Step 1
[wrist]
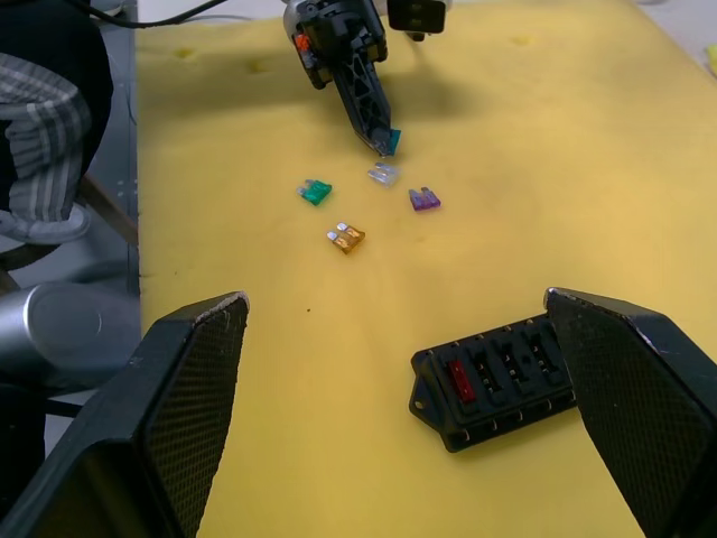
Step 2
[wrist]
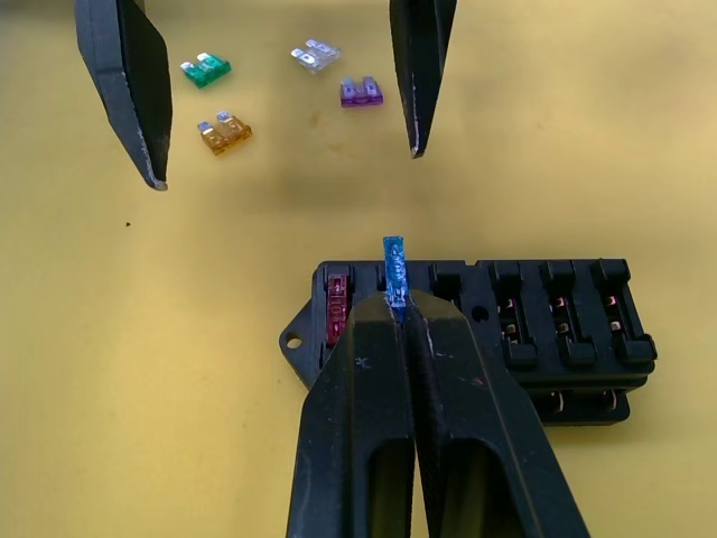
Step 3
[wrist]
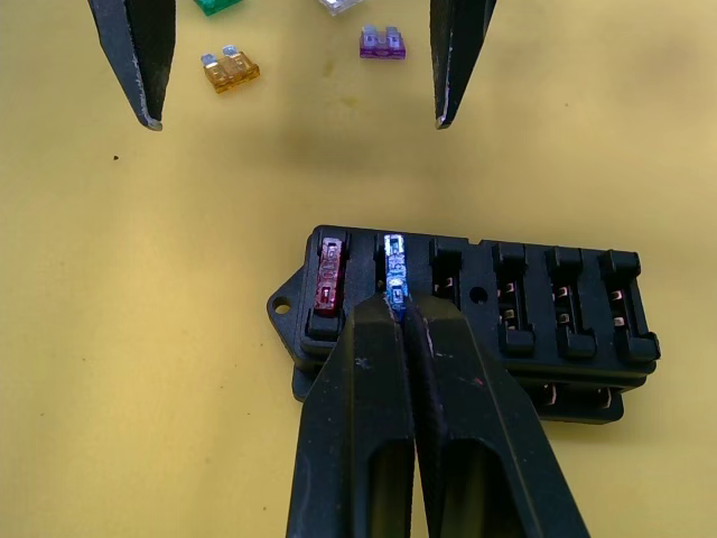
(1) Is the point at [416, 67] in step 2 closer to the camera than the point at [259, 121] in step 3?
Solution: Yes
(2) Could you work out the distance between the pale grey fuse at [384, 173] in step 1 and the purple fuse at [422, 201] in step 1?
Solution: Roughly 1.4 inches
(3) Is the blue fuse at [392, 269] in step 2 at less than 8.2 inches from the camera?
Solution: Yes
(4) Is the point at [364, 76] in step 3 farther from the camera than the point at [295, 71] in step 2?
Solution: No
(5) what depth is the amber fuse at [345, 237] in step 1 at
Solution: Roughly 10.8 inches
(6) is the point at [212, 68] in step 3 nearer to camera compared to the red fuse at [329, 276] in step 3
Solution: No
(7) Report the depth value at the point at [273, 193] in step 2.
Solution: Roughly 6.5 inches
